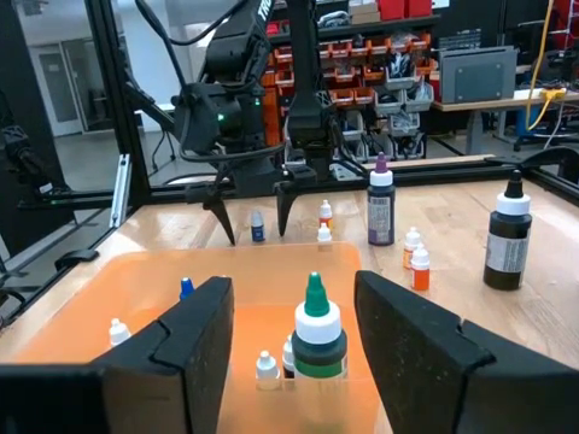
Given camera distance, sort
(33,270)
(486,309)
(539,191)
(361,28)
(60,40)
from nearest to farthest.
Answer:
(486,309) < (539,191) < (361,28) < (33,270) < (60,40)

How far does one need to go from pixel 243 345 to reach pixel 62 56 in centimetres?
421.7

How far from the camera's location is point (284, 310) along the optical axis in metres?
0.409

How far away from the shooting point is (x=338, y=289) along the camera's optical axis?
41.4 centimetres

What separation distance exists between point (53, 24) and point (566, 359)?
442.3cm

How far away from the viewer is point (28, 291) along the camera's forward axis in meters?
0.491

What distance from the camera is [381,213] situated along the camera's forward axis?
0.511 m

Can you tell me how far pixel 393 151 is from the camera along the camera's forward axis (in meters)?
2.171

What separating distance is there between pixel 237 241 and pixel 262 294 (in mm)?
167

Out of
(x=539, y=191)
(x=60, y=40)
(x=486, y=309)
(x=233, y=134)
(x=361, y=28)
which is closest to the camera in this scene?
(x=486, y=309)

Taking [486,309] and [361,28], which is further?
[361,28]

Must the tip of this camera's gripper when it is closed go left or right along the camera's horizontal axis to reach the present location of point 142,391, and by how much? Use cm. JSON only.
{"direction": "left", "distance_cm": 1.7}

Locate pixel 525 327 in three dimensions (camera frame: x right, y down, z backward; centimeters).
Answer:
(20.7, 9.7, -36.1)

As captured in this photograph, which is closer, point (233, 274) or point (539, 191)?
point (233, 274)

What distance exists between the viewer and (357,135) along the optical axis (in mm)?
2072

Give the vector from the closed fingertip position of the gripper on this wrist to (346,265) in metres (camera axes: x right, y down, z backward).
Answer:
(0.056, 0.031, -0.295)

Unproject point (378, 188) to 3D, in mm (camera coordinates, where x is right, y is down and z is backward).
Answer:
(110, -35, -502)

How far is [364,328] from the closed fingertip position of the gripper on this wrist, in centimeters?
2.2

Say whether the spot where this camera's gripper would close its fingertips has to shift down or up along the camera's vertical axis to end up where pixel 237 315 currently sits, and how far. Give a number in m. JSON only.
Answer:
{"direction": "down", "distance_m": 0.083}

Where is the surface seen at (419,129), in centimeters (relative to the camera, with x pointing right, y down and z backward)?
(67.8, -46.1, -212.5)

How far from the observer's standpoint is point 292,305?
415 mm

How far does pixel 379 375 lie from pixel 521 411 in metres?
0.043

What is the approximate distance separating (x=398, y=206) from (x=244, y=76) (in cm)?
33.4

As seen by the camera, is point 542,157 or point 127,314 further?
point 542,157

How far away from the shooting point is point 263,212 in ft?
2.227

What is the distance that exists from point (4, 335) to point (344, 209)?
19.67 inches

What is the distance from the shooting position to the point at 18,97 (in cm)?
235.0
